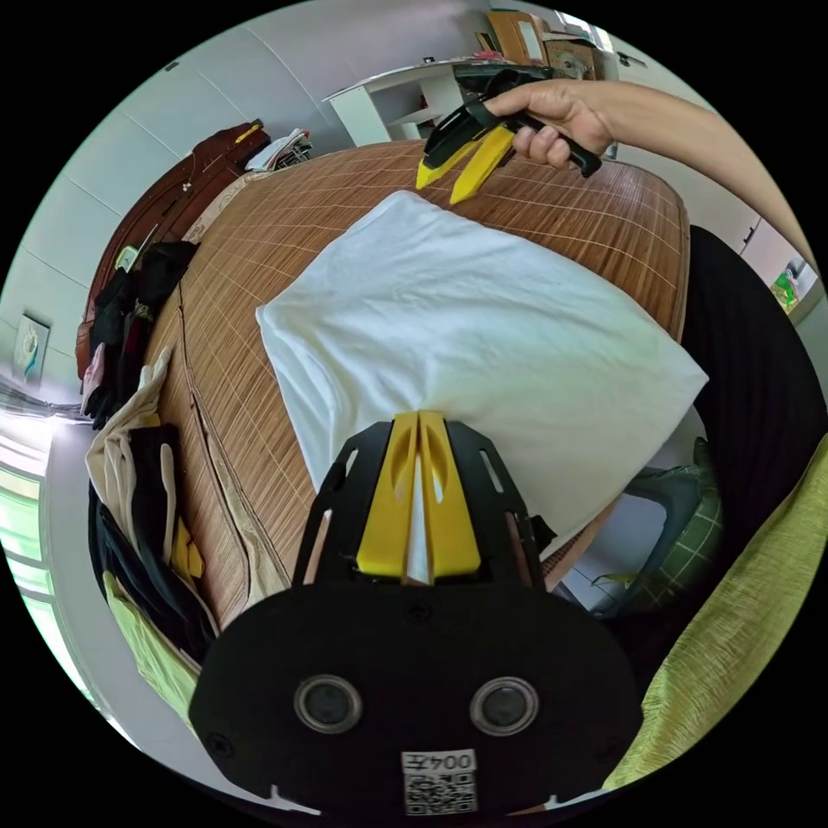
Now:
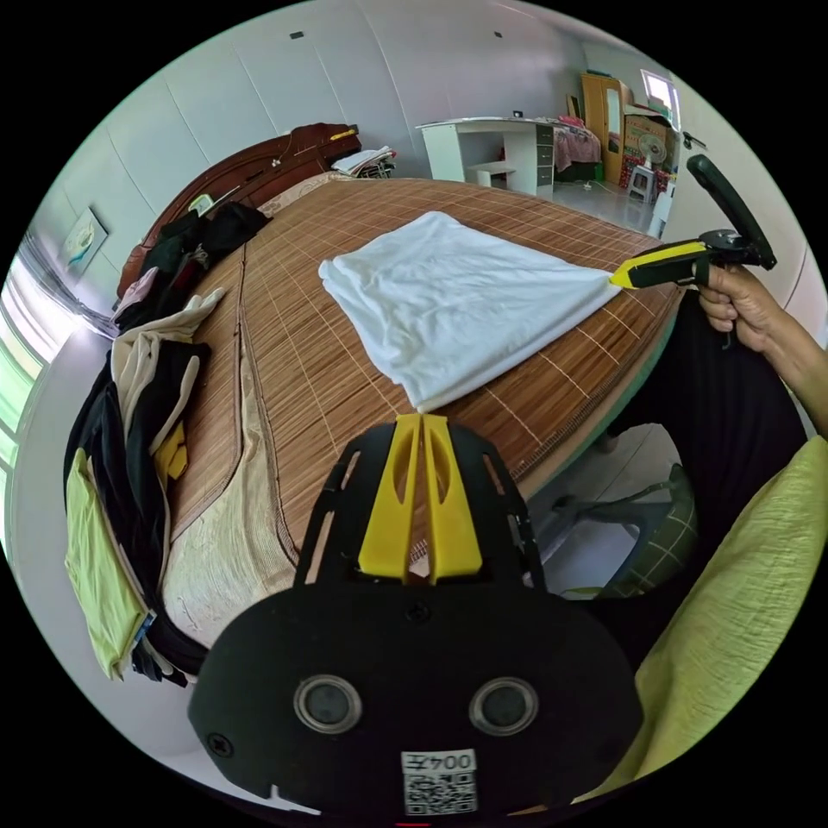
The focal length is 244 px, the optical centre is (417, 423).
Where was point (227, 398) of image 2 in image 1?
[210, 490]
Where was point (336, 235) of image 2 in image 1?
[261, 249]
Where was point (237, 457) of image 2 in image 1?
[245, 562]
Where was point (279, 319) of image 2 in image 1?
[227, 380]
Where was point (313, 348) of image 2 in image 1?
[271, 419]
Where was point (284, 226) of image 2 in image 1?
[211, 250]
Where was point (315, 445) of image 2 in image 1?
hidden
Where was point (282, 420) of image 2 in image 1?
[270, 519]
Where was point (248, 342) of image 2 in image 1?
[207, 416]
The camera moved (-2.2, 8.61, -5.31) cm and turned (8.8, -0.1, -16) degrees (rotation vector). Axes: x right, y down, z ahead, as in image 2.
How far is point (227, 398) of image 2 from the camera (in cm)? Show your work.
Same point in image 1: (210, 490)
Lens distortion: too large to triangulate
Depth by eye ≈ 30.3 cm
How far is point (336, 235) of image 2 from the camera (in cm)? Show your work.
Same point in image 1: (261, 249)
Lens distortion: too large to triangulate
Depth by eye ≈ 48.3 cm
